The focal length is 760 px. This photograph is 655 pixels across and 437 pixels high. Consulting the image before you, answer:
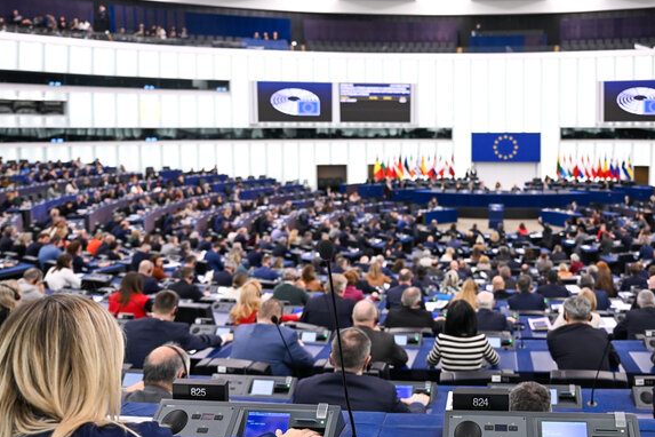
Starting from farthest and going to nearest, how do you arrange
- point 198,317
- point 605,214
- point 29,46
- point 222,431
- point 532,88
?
1. point 532,88
2. point 29,46
3. point 605,214
4. point 198,317
5. point 222,431

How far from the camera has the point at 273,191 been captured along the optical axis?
2814 cm

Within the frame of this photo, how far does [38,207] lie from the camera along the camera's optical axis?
17406mm

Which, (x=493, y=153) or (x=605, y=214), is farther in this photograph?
(x=493, y=153)

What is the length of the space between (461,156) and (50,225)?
22.2 metres

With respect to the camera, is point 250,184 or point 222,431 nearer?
point 222,431

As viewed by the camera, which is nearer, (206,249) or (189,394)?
(189,394)

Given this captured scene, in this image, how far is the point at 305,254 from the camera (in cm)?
1446

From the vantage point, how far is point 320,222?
2059cm

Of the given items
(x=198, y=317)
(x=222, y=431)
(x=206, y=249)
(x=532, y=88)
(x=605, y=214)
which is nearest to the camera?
(x=222, y=431)

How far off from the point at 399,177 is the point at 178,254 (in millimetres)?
21474

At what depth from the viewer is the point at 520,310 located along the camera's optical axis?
27.9 ft

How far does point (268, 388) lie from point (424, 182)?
26.4 meters

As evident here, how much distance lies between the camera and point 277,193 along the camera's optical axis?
92.6 feet

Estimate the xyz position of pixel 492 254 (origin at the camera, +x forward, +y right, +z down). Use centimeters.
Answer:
(1653, 361, 79)

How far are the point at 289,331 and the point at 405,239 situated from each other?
39.8ft

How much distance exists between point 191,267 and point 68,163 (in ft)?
59.2

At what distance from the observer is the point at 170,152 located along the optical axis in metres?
33.6

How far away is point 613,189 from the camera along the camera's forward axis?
89.4 feet

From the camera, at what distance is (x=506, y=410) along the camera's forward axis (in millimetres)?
2913

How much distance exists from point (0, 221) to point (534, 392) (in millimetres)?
14675

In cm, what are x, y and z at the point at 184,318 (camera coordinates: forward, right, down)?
(781, -145, 102)

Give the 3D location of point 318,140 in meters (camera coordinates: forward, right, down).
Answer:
(35.29, -0.41, -3.60)
